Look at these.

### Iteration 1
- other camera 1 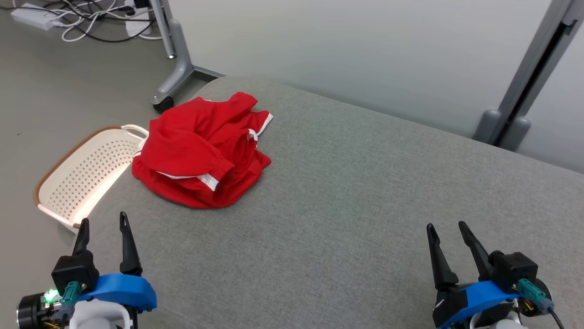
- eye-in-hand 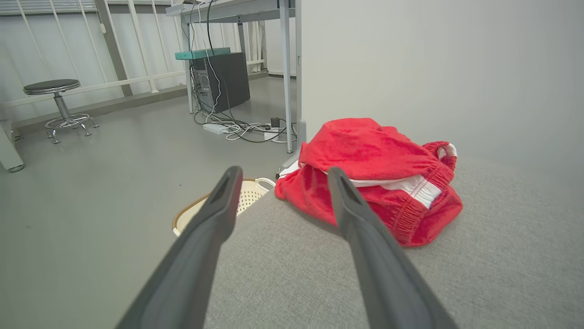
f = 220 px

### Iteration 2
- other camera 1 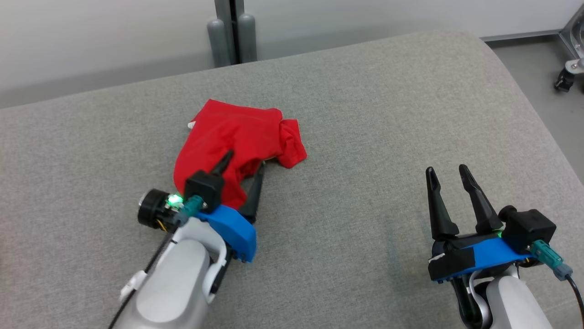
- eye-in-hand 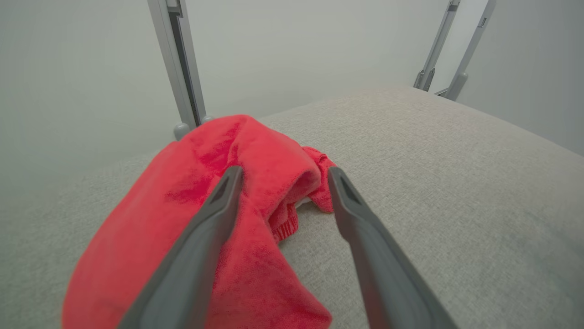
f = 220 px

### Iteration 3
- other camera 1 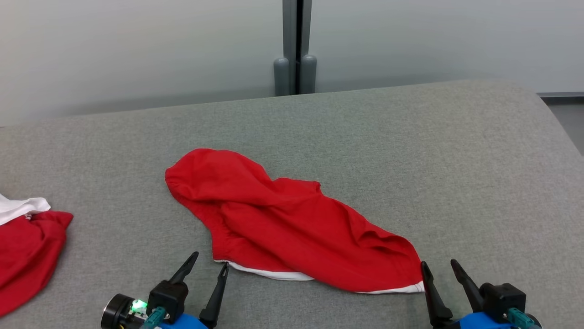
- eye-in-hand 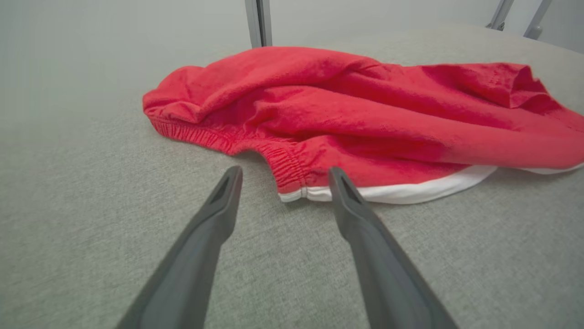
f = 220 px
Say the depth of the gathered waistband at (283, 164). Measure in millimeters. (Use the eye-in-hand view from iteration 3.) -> 134
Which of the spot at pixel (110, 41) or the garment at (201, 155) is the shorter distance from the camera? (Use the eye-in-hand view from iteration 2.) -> garment at (201, 155)
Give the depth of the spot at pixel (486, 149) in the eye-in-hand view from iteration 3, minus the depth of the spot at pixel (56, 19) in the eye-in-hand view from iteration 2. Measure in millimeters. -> -190
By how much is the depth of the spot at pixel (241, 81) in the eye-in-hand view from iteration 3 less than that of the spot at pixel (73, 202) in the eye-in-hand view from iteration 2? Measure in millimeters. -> 31
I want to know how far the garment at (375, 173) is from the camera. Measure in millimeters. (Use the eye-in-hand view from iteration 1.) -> 220
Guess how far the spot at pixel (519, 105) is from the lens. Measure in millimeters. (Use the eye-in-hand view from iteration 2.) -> 717
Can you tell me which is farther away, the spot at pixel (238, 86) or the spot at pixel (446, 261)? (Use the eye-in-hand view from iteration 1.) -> spot at pixel (238, 86)
